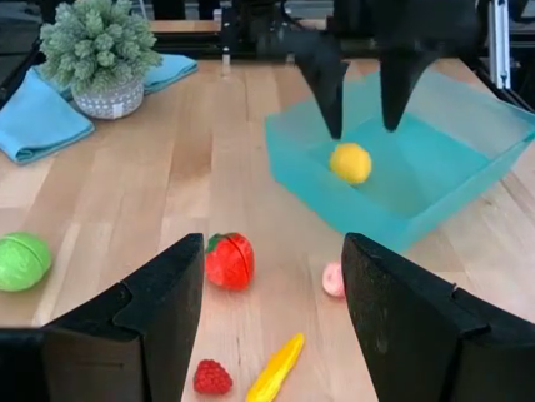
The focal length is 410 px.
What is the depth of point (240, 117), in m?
0.56
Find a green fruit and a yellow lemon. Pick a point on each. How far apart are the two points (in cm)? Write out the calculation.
Green fruit: pixel (19, 257), depth ≈ 33.3 cm
Yellow lemon: pixel (350, 159), depth ≈ 42.7 cm
Difference across the image ≈ 31.2 cm
Depth difference = 42.7 - 33.3 = 9.4 cm
Straight-line distance = sqrt(difference across the image^2 + depth difference^2) = sqrt(31.2^2 + 9.4^2) = 32.6 cm
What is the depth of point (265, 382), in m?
0.28
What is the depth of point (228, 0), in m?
0.90
